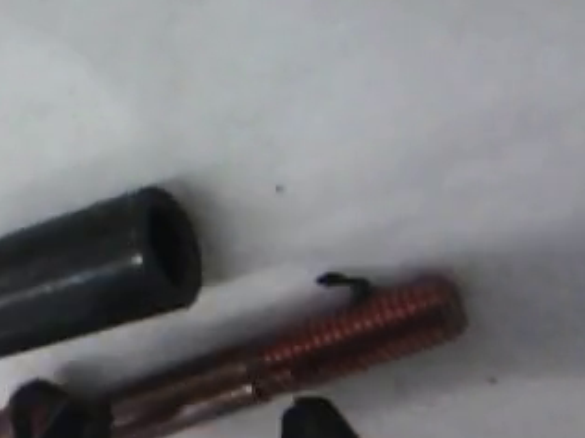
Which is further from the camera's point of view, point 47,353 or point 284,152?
point 47,353

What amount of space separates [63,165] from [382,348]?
5.3 centimetres

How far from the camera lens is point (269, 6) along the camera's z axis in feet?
0.385

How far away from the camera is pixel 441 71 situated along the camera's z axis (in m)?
0.116

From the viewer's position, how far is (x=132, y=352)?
143mm

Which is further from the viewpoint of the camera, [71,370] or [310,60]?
[71,370]

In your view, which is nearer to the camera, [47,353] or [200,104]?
[200,104]

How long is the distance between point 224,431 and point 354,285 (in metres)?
0.034

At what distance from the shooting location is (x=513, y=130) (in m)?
0.118

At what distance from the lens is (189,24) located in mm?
120

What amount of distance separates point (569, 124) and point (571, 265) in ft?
0.062

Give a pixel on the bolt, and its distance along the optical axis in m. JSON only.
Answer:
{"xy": [223, 366], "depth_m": 0.135}

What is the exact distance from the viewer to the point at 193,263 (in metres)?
0.132

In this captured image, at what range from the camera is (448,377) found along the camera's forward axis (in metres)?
0.133

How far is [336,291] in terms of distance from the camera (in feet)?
0.431

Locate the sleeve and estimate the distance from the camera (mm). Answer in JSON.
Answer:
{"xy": [73, 274], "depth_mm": 127}

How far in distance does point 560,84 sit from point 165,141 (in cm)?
5.2

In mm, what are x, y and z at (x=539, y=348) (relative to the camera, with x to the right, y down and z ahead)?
(33, 18, 128)

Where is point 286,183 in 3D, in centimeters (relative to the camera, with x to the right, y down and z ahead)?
(-0.1, -0.5, 12.6)
